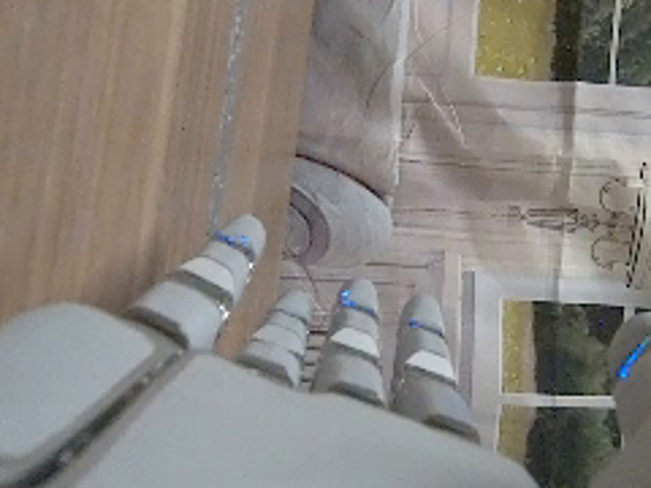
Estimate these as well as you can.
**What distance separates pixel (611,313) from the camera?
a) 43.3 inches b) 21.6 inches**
b) 21.6 inches

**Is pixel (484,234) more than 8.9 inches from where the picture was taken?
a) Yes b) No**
a) Yes

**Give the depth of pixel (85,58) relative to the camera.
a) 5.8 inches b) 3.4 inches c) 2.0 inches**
a) 5.8 inches

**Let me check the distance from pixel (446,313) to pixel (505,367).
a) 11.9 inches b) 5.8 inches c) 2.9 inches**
c) 2.9 inches

